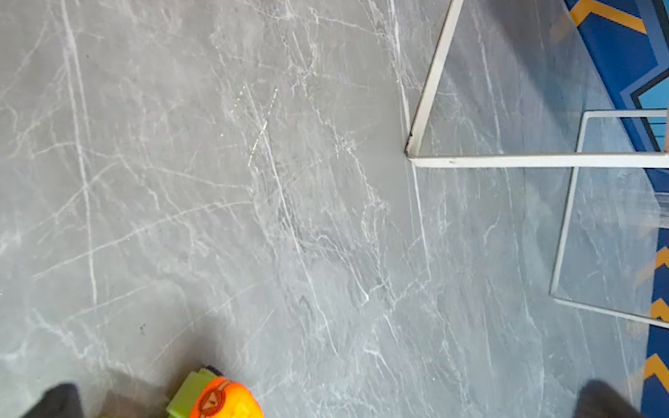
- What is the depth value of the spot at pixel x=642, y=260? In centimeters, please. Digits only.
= 81.5
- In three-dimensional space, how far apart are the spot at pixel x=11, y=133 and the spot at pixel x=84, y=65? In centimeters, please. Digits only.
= 3.5
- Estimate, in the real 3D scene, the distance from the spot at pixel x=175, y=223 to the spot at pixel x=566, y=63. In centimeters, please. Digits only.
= 48.3
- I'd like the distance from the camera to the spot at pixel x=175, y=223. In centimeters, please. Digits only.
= 24.0
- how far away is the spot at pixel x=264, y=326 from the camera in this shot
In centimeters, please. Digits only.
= 28.5
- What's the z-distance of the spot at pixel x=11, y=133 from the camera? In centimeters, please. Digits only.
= 18.8
